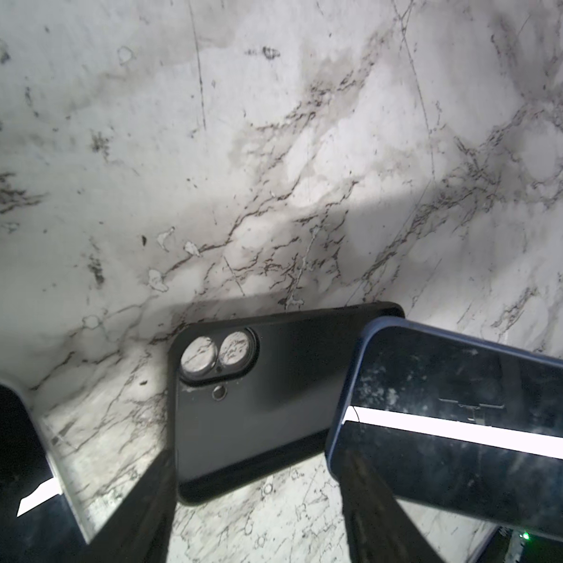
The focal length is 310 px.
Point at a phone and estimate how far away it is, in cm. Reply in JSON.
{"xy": [495, 432], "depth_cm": 12.7}
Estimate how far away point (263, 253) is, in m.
0.150
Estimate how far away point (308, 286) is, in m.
0.166
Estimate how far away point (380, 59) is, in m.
0.177
